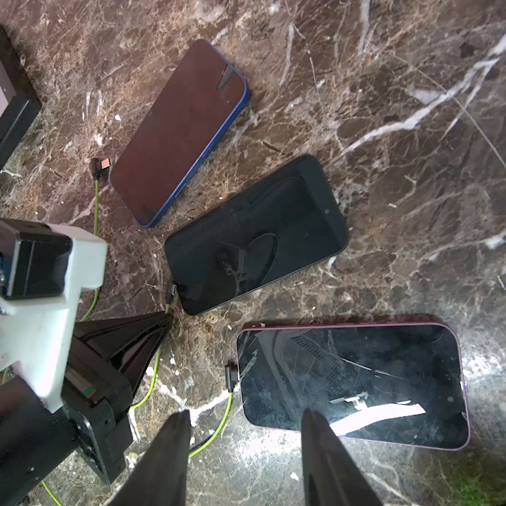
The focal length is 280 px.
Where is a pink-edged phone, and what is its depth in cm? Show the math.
Location: (368, 372)
Endpoints: (241, 389), (463, 381)
Size in pixels = √((463 - 241)² + (389 - 381)²) = 222 px
Physical size ≈ 14.7 cm
Depth = focal length · physical size / size in pixels = 280 · 14.7 / 222 = 18.5 cm
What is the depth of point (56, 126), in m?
0.32
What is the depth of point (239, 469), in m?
0.23
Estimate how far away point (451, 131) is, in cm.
17.5
